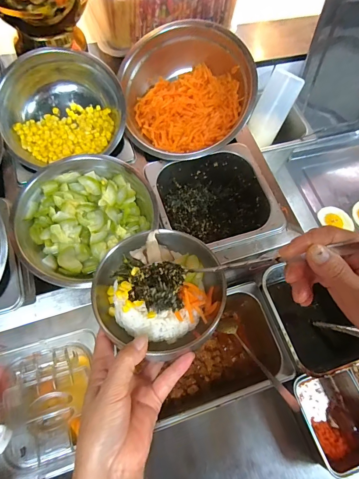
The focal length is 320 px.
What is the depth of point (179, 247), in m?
0.299
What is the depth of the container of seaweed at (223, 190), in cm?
49.7
